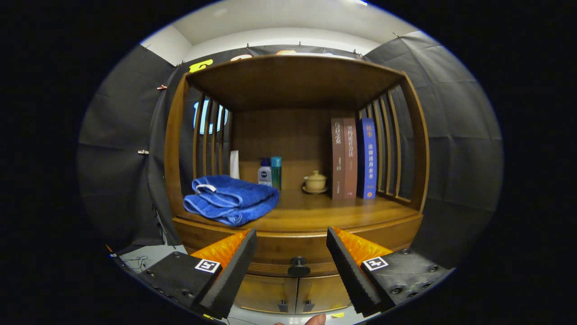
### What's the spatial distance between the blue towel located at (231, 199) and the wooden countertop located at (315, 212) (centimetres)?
18.3cm

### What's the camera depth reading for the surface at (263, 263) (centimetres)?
21.4cm

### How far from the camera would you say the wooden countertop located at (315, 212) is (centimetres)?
31.2cm

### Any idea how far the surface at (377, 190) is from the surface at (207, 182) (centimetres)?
48.6cm

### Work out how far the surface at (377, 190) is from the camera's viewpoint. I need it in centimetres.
41.1cm

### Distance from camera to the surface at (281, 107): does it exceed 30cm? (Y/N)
Y

